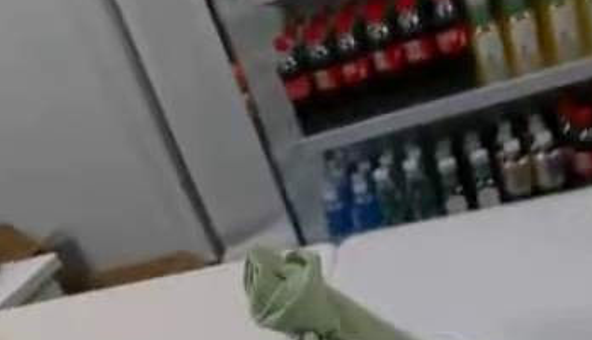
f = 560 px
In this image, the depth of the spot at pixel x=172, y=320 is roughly 2.0 ft.
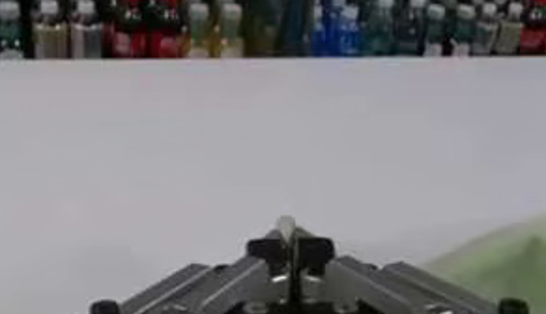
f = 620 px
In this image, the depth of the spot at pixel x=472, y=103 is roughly 1.6 ft.
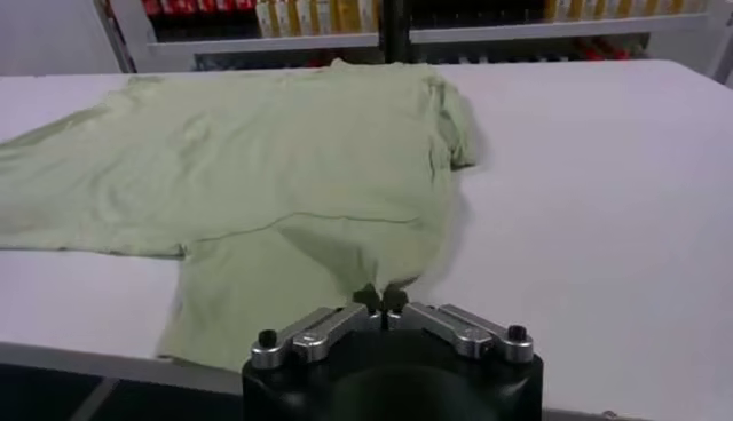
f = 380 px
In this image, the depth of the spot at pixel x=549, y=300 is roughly 0.7 ft.
